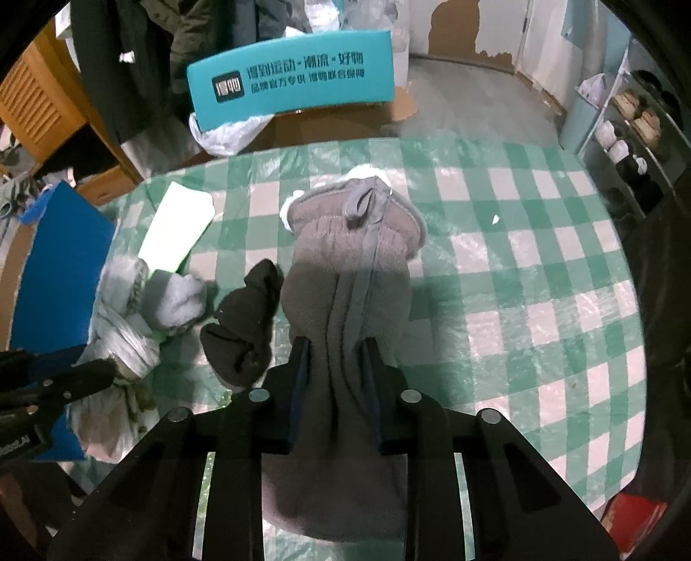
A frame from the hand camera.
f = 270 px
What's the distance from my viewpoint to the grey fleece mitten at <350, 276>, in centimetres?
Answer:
13.6 centimeters.
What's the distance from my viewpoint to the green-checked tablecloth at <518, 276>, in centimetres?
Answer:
19.0 centimeters.
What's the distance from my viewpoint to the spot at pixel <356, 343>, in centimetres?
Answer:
12.1 centimeters.
